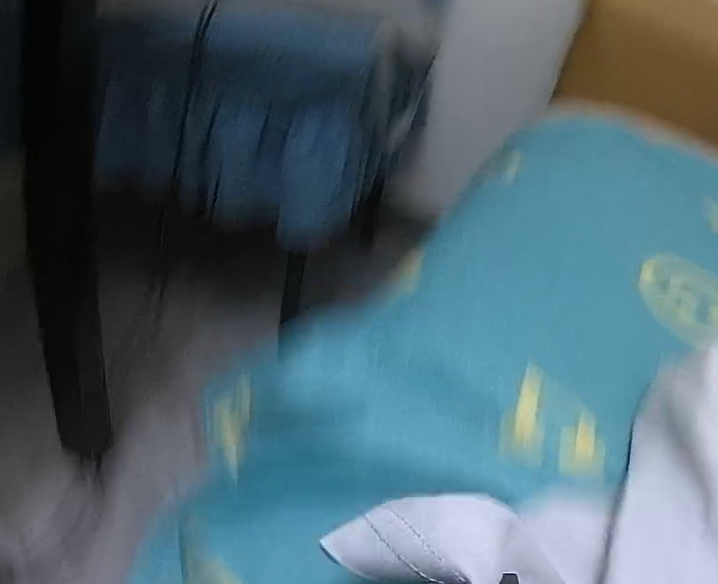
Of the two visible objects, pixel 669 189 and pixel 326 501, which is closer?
pixel 326 501

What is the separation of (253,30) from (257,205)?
0.193m

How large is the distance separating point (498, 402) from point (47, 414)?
2.093ft

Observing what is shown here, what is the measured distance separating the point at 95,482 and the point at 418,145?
705 millimetres

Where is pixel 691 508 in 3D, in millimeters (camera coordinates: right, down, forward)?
(109, 69, 197)

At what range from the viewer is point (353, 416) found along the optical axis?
24.5 centimetres

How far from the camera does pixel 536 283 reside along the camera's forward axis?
0.344 m

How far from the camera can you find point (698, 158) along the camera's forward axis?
24.22 inches

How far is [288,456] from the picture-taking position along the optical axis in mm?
237

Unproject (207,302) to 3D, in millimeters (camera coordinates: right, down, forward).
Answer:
(-209, 9, 932)

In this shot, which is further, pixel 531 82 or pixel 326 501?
pixel 531 82

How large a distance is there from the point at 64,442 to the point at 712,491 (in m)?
0.631

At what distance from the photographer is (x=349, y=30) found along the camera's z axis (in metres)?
0.654

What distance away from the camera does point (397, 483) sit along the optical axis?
0.702ft

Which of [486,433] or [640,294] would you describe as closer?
[486,433]

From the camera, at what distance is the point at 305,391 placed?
268 millimetres

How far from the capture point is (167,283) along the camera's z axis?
95.2 cm

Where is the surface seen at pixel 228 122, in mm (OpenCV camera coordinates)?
(-140, -181, 701)

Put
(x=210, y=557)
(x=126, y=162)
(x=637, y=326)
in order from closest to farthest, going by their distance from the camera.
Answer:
(x=210, y=557) < (x=637, y=326) < (x=126, y=162)

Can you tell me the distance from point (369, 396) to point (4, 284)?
2.743 ft

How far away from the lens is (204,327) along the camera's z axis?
891mm

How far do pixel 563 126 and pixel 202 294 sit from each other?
0.540 meters

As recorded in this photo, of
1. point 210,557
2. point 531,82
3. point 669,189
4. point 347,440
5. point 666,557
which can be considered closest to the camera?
point 666,557
